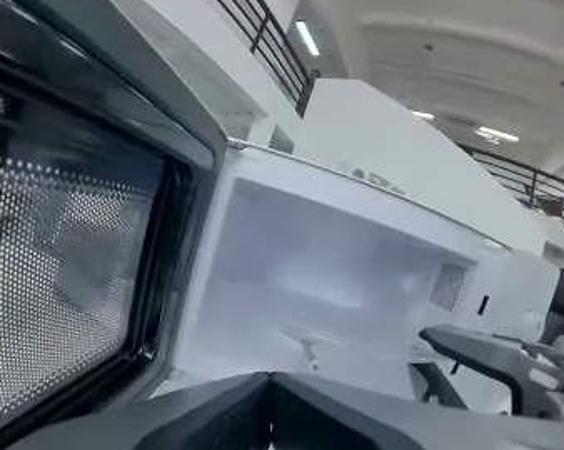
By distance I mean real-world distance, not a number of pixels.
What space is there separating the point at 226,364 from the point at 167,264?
0.453ft

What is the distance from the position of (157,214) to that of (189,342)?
0.147 m

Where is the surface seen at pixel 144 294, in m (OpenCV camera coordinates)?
(-0.100, 0.049, 0.164)

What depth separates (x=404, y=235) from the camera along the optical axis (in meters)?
0.239

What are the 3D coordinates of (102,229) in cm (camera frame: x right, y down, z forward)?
(-9.4, 0.0, 11.6)

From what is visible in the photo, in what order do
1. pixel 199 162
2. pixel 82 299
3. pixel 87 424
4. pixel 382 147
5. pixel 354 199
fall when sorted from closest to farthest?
pixel 87 424, pixel 82 299, pixel 199 162, pixel 354 199, pixel 382 147

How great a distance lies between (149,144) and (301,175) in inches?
5.33

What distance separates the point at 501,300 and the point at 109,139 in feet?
1.287

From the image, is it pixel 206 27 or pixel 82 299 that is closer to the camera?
pixel 82 299

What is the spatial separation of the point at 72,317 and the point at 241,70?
3212 mm

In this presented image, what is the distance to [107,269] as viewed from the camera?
5.00 inches

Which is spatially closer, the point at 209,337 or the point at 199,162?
the point at 199,162

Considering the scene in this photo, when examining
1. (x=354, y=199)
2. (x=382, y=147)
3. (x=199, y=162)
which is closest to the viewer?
(x=199, y=162)

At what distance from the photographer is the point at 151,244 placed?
0.162 metres

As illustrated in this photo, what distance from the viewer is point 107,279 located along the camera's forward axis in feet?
0.422

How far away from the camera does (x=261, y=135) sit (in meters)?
3.447

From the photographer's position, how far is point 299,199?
0.235m

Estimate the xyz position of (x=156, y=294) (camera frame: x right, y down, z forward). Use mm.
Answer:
(-93, 50, 169)

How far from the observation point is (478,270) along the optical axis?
0.239m

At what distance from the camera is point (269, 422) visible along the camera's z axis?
0.089 meters

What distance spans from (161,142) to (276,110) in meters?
3.679

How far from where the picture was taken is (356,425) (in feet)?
0.187

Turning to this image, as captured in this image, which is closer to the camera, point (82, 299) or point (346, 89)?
point (82, 299)
